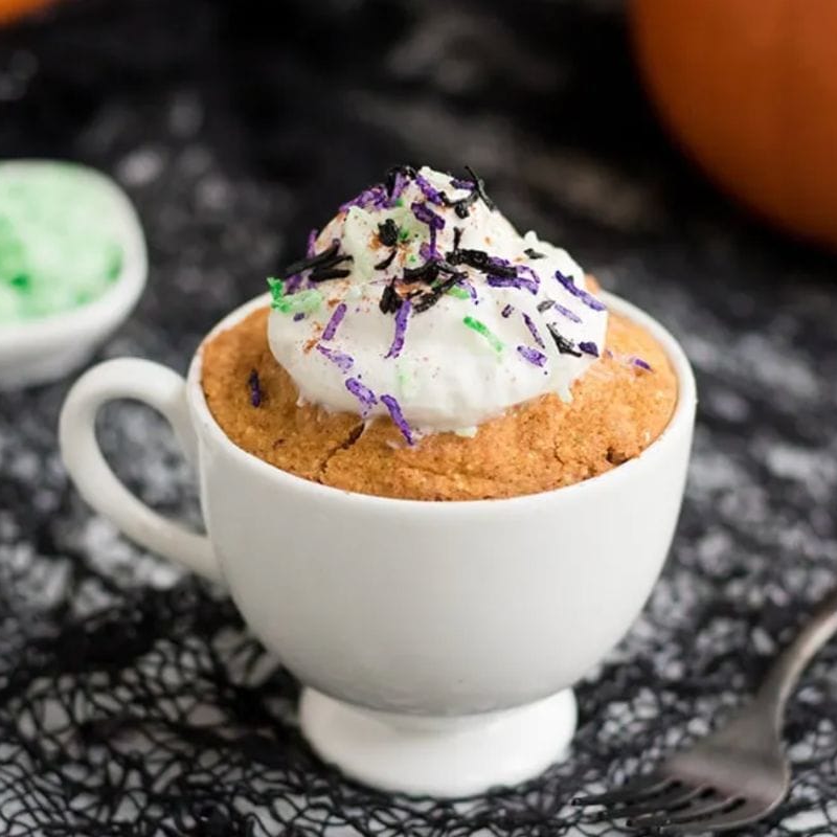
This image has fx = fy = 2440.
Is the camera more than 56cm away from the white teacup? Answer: Nope.
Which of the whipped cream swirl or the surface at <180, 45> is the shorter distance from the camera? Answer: The whipped cream swirl is closer.
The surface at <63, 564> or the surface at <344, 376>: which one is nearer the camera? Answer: The surface at <344, 376>, I think.
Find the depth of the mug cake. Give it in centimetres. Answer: It's roughly 42.4cm from the lens.
